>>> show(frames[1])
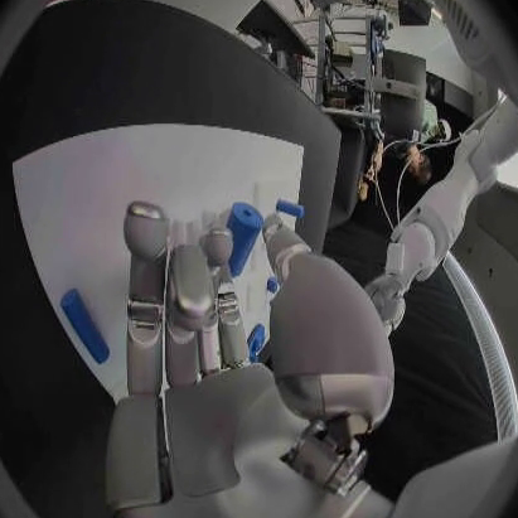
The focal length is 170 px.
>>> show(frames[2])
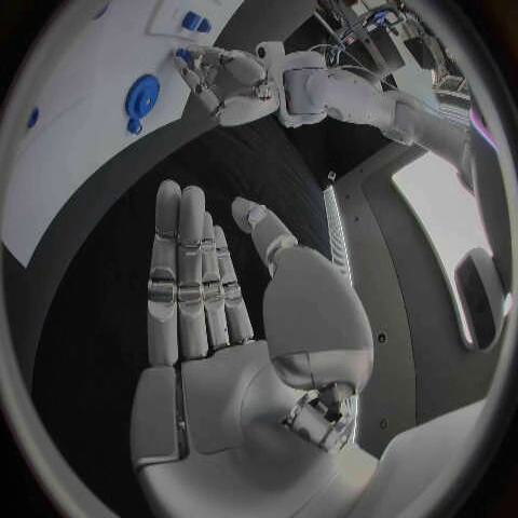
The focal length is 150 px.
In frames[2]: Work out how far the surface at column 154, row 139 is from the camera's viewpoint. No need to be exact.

25 centimeters

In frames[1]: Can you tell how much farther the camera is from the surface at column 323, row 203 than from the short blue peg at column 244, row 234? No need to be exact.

40 centimeters

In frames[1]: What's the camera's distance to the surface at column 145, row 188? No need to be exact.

11 centimeters

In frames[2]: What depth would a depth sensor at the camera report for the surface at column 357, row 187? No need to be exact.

205 centimeters

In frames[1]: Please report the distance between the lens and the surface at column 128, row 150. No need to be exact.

9 centimeters

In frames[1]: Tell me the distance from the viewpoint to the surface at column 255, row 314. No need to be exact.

32 centimeters

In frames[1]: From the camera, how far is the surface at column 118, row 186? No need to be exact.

9 centimeters

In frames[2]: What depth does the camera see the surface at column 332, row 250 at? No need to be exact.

196 centimeters

